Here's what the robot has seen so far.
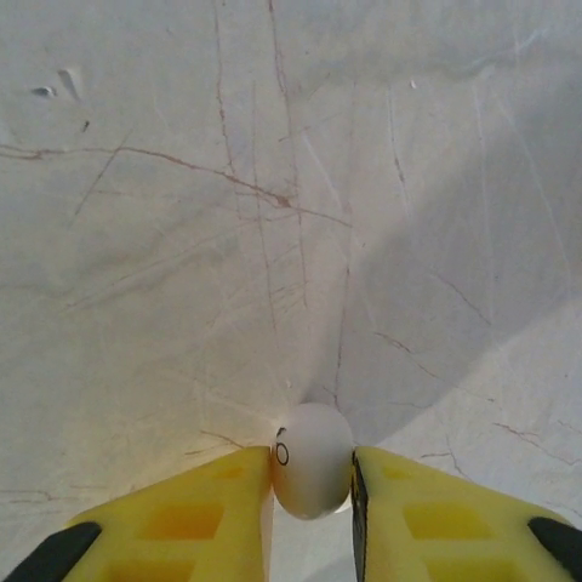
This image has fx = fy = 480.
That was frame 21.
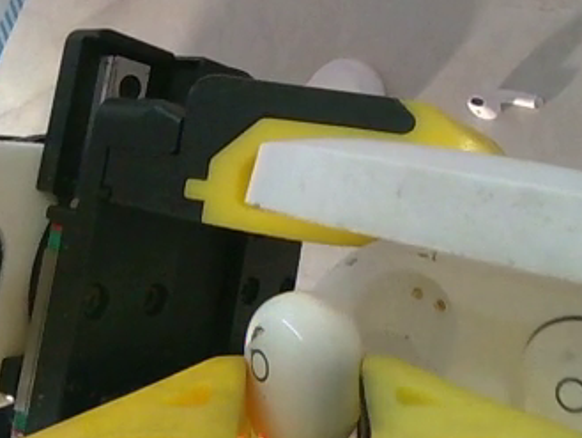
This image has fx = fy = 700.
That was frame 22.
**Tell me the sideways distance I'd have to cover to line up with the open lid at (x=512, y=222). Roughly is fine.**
0.02 m to the right

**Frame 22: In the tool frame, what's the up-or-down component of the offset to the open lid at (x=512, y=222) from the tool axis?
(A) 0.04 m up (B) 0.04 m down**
A

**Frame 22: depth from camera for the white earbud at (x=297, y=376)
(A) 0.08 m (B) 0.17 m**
A

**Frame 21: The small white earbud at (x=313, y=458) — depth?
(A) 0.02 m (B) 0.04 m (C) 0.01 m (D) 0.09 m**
D

